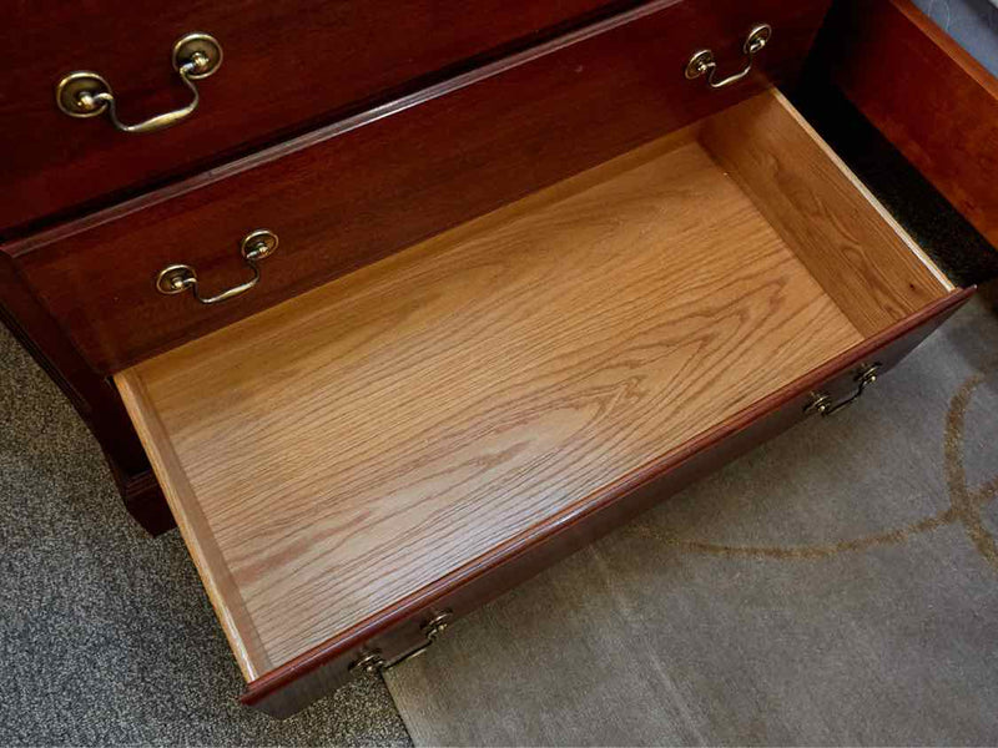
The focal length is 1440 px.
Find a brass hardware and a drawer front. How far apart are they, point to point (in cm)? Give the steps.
Brass hardware: pixel (102, 99), depth ≈ 107.7 cm
Drawer front: pixel (586, 520), depth ≈ 129.3 cm
Difference across the image ≈ 50.3 cm
Depth difference = 129.3 − 107.7 = 21.6 cm
Total distance = √(difference across the image² + depth difference²) = √(50.3² + 21.6²) = 54.7 cm
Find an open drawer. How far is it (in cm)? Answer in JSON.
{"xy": [522, 390], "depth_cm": 150.2}
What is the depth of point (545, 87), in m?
1.32
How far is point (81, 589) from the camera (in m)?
1.51
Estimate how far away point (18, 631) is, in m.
1.49
